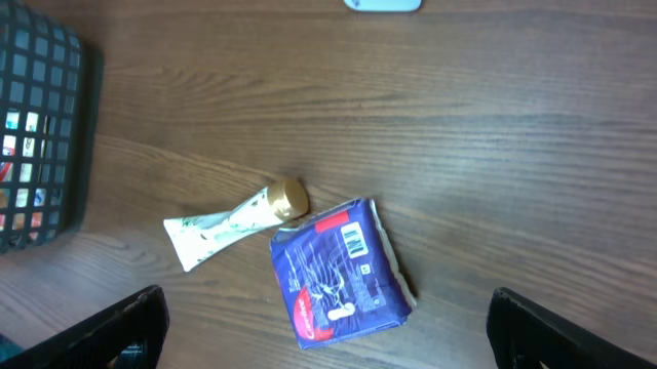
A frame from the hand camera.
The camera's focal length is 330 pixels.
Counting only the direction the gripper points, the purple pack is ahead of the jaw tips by 7.1 inches.
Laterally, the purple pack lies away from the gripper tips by 0.8 inches right.
